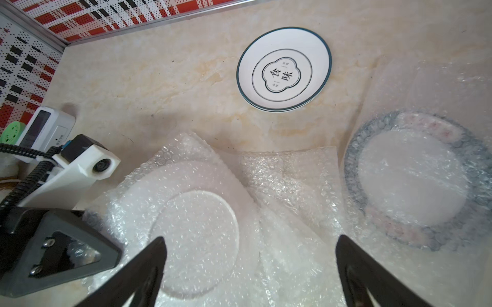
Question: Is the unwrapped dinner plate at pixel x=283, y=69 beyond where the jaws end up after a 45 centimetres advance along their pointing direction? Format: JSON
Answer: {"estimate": false}

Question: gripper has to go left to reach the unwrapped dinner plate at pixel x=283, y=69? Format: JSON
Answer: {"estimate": false}

